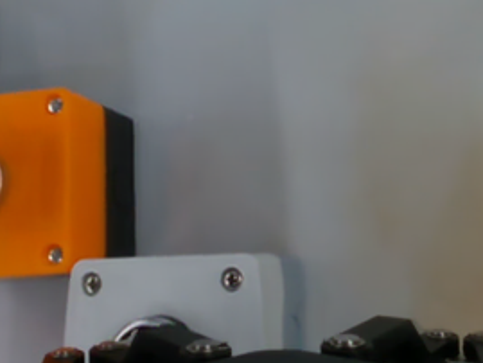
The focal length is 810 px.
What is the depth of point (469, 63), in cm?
34.8
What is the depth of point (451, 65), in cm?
35.0
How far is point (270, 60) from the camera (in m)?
0.370
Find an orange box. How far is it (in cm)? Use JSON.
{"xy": [13, 164], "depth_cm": 31.7}
